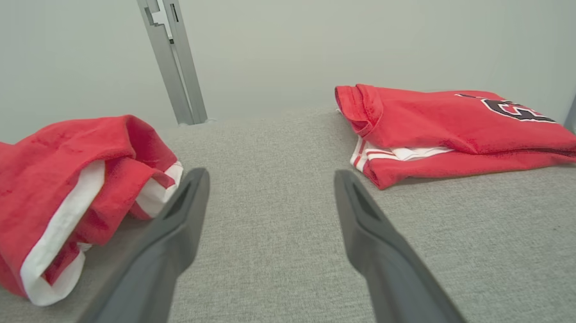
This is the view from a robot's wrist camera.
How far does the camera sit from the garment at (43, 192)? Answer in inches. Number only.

7.3

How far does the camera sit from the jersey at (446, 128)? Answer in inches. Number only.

13.0

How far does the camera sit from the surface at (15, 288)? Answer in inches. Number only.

7.9

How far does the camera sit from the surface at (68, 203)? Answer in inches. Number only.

7.2

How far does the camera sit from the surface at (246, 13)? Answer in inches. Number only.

25.4

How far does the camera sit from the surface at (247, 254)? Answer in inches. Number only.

9.3

